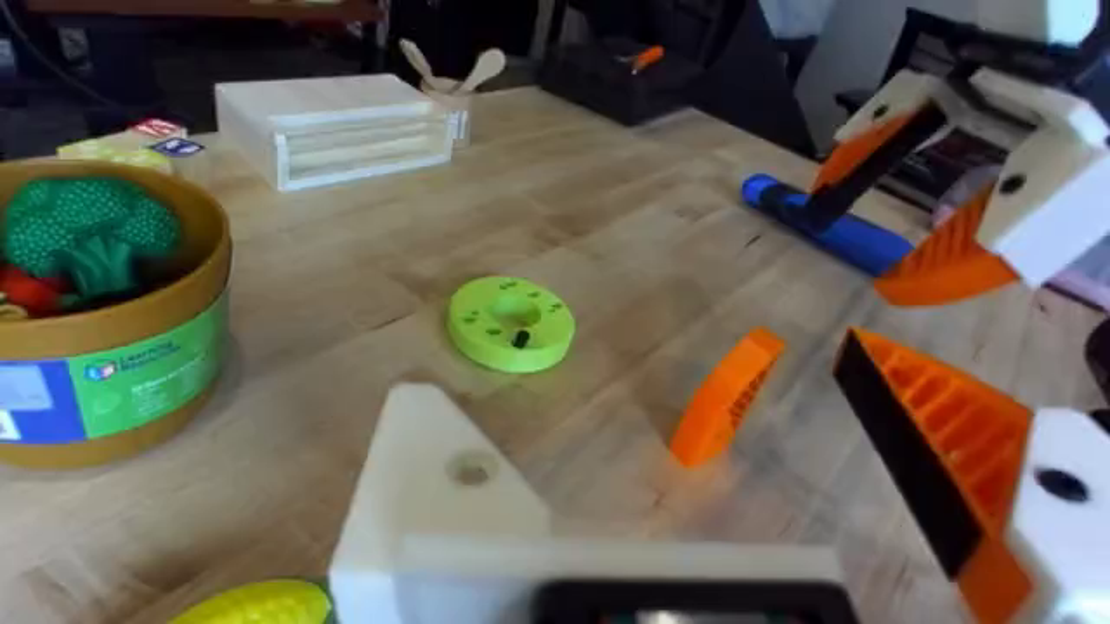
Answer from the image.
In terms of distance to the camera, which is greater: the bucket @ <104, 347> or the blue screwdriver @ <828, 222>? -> Of the bucket @ <104, 347> and the blue screwdriver @ <828, 222>, the more remote from the camera is the blue screwdriver.
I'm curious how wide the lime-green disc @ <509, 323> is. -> The width of the lime-green disc @ <509, 323> is 0.091 m.
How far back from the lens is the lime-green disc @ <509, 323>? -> The z-distance from the camera to the lime-green disc @ <509, 323> is 0.463 m.
